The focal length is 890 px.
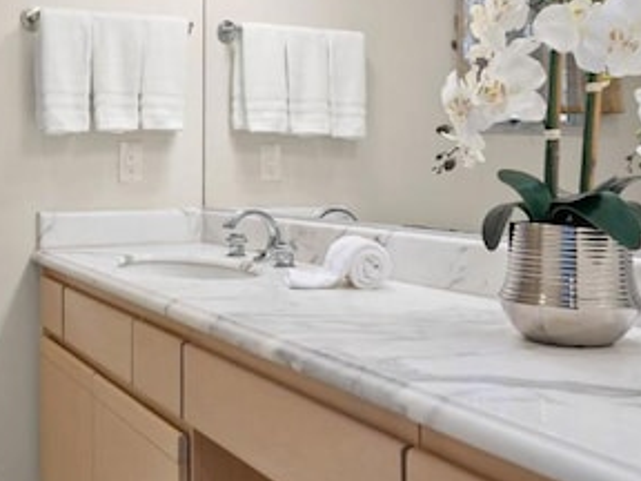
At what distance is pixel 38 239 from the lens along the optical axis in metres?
2.44

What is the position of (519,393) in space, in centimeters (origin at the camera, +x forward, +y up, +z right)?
(94, -15, 19)

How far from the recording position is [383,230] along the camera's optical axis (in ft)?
6.48

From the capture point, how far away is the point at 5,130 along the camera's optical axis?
2373 mm

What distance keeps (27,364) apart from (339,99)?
3.78ft

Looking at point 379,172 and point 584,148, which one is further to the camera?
point 379,172

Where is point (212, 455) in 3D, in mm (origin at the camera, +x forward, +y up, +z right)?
(1551, -366, -188)

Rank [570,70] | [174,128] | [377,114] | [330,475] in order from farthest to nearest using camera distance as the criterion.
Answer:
[174,128]
[377,114]
[570,70]
[330,475]

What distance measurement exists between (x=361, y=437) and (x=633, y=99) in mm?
645

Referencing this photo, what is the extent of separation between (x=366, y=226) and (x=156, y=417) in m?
0.71

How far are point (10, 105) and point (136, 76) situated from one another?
0.37 metres

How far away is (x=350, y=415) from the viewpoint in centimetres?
109

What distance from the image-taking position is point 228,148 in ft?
8.68

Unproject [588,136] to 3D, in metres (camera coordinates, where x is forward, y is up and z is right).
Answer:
(1.28, 0.15, 0.36)

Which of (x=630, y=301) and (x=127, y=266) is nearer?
(x=630, y=301)

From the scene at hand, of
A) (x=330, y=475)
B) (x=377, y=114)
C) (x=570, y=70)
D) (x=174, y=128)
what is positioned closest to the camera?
(x=330, y=475)

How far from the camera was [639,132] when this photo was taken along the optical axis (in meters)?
1.34

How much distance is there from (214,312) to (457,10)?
0.84 metres

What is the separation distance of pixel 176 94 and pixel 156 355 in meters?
1.10

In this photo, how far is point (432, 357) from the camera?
1.10m

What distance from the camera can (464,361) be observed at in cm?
108

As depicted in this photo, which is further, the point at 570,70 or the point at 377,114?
the point at 377,114

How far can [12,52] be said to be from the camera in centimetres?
237
